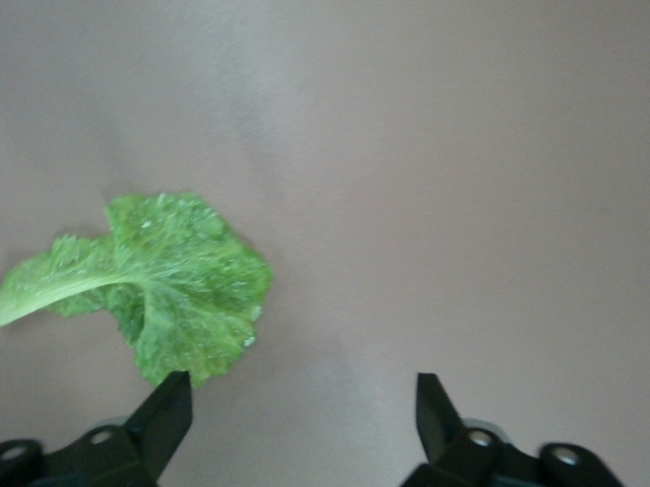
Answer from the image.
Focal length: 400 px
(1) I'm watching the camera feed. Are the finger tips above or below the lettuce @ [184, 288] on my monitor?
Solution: below
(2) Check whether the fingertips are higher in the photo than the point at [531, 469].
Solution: yes
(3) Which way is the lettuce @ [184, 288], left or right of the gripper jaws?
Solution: left
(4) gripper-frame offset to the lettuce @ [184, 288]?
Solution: 8.5 cm to the left; 2.7 cm up; 9.7 cm forward
